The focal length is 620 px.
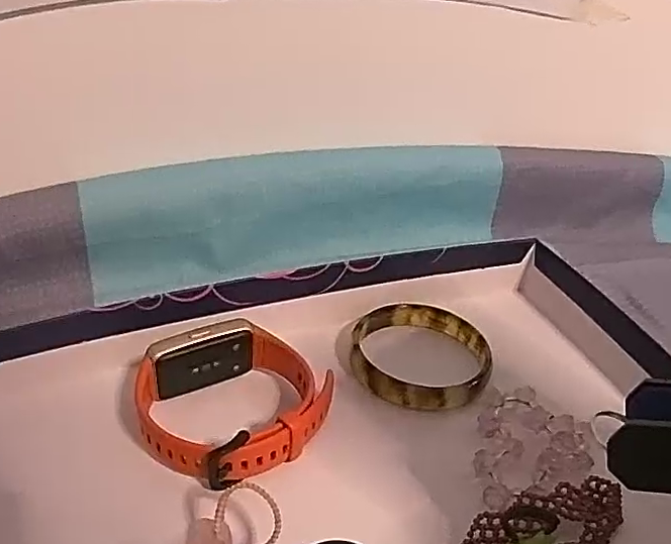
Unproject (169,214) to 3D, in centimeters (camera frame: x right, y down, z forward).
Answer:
(-8.5, -3.2, 31.6)

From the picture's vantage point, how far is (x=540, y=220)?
0.421 metres

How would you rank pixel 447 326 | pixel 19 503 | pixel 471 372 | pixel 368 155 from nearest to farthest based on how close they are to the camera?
1. pixel 19 503
2. pixel 471 372
3. pixel 447 326
4. pixel 368 155

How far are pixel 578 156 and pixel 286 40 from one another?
0.227 m

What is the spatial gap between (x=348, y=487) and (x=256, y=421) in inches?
1.76

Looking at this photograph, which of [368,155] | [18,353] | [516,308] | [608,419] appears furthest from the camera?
[368,155]

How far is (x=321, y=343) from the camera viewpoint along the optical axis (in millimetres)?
266

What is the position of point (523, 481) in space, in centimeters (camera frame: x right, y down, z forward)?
(6.7, 7.2, 20.2)

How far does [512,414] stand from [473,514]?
50 millimetres

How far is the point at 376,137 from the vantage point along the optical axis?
36.5cm

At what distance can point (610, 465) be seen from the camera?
0.140 meters

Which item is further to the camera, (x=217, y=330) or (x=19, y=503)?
(x=217, y=330)

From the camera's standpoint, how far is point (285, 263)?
353 millimetres

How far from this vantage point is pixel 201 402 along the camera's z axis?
0.754ft

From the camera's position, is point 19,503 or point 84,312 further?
point 84,312

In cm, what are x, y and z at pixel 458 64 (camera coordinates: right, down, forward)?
(7.3, -13.1, 36.3)

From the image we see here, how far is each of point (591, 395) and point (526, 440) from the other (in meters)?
0.058

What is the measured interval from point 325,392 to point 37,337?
115 millimetres

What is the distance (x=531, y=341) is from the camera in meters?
0.285

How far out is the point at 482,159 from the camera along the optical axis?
0.386 metres

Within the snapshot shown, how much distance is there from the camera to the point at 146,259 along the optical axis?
0.319m

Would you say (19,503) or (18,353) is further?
(18,353)

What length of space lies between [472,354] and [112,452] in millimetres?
158
